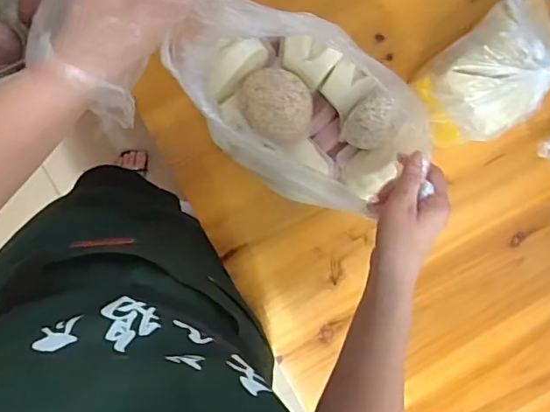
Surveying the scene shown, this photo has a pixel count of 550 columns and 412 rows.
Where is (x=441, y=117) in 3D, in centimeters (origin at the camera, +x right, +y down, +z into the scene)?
(21.1, -11.2, 61.4)

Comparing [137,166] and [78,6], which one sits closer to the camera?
[78,6]

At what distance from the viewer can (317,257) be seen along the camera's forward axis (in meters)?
0.668

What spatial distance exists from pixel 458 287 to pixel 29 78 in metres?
0.610

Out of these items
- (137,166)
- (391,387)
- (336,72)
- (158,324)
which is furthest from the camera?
(137,166)

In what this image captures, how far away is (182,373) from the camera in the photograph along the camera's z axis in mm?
305

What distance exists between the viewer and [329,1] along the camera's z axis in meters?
0.615

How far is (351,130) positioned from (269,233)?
183 mm

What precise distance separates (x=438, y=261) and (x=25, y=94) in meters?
0.574

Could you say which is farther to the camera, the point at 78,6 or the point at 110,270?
the point at 110,270

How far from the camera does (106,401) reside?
0.869 ft

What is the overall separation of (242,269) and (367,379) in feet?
0.853

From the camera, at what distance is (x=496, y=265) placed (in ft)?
2.307

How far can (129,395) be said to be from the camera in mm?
273

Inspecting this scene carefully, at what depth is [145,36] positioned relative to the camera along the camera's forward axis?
0.327 metres

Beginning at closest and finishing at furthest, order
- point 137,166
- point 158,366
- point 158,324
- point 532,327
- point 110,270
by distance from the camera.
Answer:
point 158,366
point 158,324
point 110,270
point 532,327
point 137,166

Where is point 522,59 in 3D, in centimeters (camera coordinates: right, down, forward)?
(27.0, -15.9, 52.4)

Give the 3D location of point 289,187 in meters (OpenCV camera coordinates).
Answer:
(0.016, -0.020, 0.526)

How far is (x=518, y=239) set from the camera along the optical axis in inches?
27.52

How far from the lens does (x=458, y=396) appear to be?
0.732 metres

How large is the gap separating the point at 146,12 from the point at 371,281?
0.300 meters

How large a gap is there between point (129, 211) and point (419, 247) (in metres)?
0.508

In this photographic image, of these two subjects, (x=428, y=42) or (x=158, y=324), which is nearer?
(x=158, y=324)
